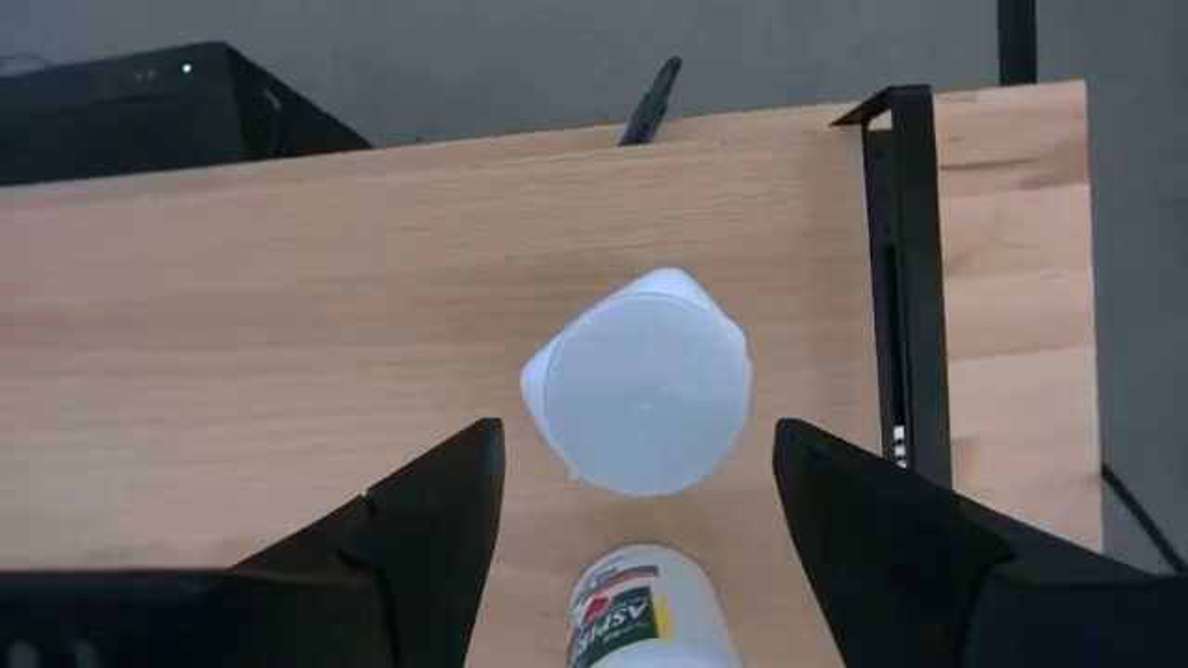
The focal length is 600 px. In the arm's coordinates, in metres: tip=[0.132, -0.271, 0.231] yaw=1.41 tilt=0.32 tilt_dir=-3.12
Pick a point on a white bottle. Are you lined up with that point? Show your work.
White bottle: pixel (645, 613)
Where the gripper would land: (646, 437)
Error right in the image ≈ 0.002 m
Error up in the image ≈ -0.056 m
Image right, in the arm's axes = (cos(yaw), sin(yaw)) = (cos(1.41), sin(1.41)) = (0.160, 0.987)
Image up, in the arm's axes = (-sin(yaw), cos(yaw)) = (-0.987, 0.160)
Move = error right · image right + error up · image up = 0.002 · (0.160, 0.987) + (-0.056) · (-0.987, 0.160) = (0.056, -0.007) m
Target = tip + move = (0.132, -0.271) + (0.056, -0.007) = (0.188, -0.278) m
Distance to move = √(0.056² + (-0.007)²) = 0.056 m
Lined up (within 0.02 m)? 0.056 ≥ 0.02, so no
